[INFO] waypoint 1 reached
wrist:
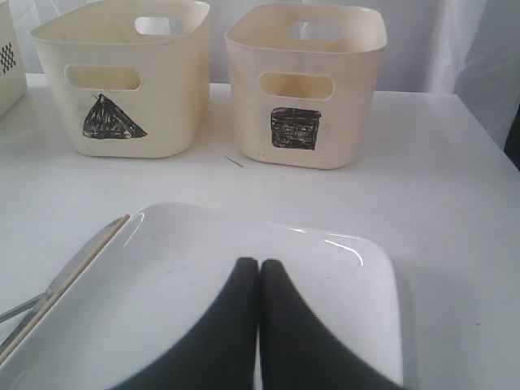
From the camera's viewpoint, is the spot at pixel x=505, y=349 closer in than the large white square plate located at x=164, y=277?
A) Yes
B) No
A
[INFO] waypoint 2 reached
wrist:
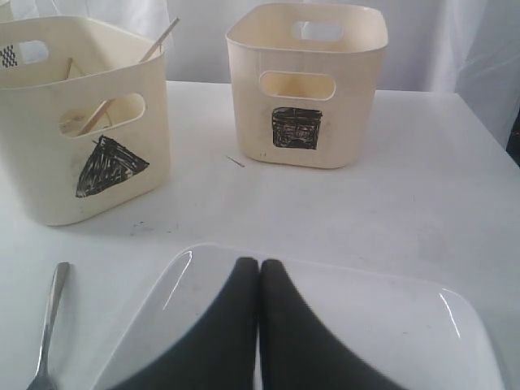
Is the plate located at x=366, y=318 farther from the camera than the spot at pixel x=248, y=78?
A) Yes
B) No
B
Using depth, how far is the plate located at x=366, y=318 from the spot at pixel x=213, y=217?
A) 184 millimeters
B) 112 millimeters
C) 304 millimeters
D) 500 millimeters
A
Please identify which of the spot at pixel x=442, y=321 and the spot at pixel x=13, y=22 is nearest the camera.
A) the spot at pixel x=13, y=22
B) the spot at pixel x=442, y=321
B
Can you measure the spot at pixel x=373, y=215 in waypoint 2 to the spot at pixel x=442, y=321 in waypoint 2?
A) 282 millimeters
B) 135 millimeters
B
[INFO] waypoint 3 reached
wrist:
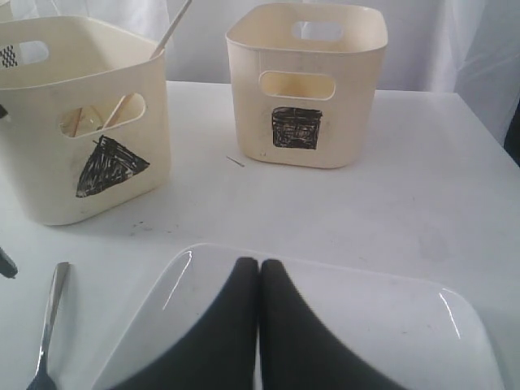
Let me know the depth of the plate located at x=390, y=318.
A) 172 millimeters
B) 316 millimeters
B
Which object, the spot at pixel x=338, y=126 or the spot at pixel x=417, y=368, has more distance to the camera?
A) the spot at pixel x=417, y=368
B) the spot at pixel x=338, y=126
B
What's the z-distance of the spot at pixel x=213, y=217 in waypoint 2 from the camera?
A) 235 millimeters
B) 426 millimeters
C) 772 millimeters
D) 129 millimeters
B
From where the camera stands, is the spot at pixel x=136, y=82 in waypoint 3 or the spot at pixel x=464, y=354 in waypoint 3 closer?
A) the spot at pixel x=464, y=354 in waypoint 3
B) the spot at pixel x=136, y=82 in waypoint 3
A
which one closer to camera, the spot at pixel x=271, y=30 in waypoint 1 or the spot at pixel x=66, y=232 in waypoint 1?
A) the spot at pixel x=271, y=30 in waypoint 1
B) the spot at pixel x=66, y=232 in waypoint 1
B
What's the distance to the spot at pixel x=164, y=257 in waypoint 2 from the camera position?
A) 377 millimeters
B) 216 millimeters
A
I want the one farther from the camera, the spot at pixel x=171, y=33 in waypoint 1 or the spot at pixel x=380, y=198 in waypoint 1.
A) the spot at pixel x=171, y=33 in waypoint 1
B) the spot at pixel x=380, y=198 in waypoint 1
A
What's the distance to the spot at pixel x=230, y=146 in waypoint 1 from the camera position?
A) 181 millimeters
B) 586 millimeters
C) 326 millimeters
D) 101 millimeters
B
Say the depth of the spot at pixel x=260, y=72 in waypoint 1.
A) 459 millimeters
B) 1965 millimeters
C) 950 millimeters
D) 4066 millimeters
A
